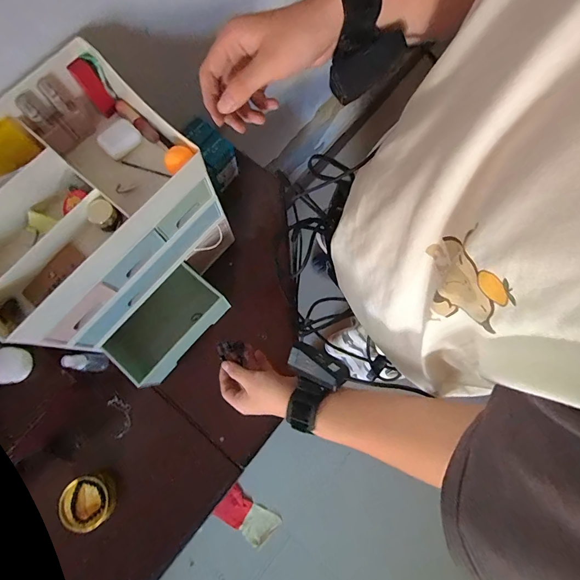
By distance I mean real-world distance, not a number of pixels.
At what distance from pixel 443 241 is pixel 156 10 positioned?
551 millimetres

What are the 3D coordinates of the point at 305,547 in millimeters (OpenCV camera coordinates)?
(59, 974, 1341)

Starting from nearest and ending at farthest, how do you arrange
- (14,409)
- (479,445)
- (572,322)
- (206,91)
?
(572,322)
(479,445)
(206,91)
(14,409)

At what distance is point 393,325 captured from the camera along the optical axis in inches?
15.63

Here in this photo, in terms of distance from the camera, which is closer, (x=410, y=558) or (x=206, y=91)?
(x=206, y=91)

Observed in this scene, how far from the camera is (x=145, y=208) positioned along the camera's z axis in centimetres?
43.7

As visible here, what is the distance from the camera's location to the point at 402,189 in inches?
12.00

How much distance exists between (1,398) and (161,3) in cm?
66.5

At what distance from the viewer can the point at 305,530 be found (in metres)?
1.343

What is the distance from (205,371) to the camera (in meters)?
0.726

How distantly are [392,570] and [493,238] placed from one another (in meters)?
1.379

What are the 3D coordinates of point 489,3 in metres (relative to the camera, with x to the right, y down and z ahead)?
(0.119, -0.170, 0.210)

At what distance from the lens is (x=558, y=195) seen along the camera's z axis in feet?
0.524

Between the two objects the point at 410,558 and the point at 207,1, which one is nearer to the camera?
the point at 207,1

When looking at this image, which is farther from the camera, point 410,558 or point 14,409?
point 410,558

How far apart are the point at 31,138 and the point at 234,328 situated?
18.14 inches

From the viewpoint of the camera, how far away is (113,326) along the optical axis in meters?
0.575

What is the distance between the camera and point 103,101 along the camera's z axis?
1.608 ft

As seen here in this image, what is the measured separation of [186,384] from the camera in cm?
71.2

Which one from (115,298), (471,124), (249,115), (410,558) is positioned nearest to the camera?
(471,124)

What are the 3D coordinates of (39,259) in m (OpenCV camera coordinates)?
(-0.308, -0.038, 0.436)

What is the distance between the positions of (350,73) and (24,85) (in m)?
0.385

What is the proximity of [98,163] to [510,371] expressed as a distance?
1.769 ft
